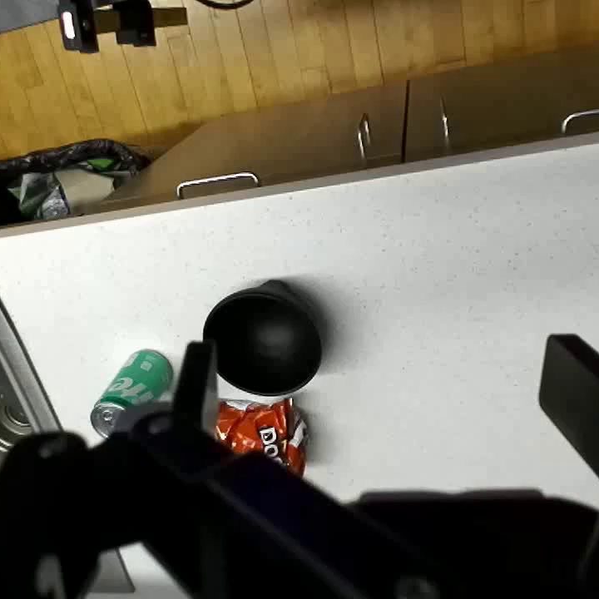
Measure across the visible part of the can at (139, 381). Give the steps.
Real size: about 11.2 cm
Endpoints: (94, 427), (164, 357)
Apparent size = sqrt((164 - 94)^2 + (427 - 357)^2) = 99 px
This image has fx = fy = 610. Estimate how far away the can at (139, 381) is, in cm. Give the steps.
Depth = focal length * real size / apparent size = 610 * 11.2 / 99 = 69.0 cm
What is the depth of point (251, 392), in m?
0.635
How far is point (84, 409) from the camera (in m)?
0.787
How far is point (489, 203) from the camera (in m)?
0.554
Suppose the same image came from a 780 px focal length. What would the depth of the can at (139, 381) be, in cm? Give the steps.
Depth = focal length * real size / apparent size = 780 * 11.2 / 99 = 88.2 cm
